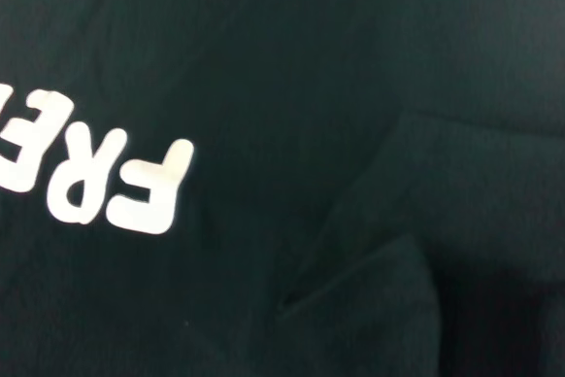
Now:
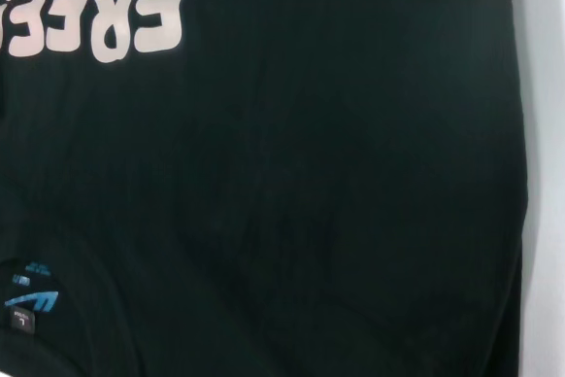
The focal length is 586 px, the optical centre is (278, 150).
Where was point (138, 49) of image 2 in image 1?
[109, 219]
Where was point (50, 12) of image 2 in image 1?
[3, 135]
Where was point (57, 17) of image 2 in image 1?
[10, 145]
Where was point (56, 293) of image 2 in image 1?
out of view
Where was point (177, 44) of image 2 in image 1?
[163, 231]
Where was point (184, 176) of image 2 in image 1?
out of view
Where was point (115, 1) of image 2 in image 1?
[93, 153]
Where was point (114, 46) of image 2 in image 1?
[78, 205]
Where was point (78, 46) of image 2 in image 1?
[29, 188]
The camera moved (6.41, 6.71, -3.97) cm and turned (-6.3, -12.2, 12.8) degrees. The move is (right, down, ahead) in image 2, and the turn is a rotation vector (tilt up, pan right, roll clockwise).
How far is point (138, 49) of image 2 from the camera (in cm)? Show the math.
Same point in image 1: (109, 219)
Lens distortion: small
Without the rotation = (109, 219) rotated by (6.3, 12.2, -12.8) degrees = (250, 174)
Parallax in y = 174 - 49 = 125 px
Pixels from centre = 174 - 150 = 24 px
Depth = (focal length * move down - pixels from centre * move ahead) / parallax = (586 * 6.71 - 24 * (-3.97)) / 125 = (3932.06 - (-95.28)) / 125 = 4027.34 / 125 = 32.2 cm
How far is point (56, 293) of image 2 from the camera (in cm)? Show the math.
Same point in image 1: out of view, so can't triangulate
Depth by eye ~ 32.3 cm
